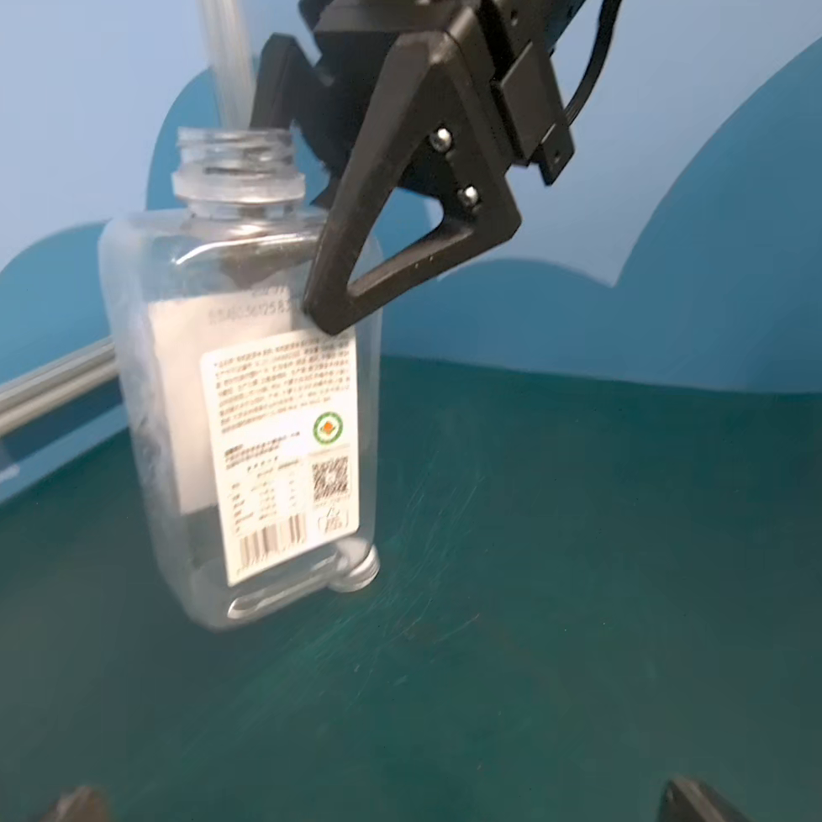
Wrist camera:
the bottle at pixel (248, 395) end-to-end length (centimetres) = 15.8
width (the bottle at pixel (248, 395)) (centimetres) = 8.7
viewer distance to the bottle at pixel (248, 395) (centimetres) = 18.4
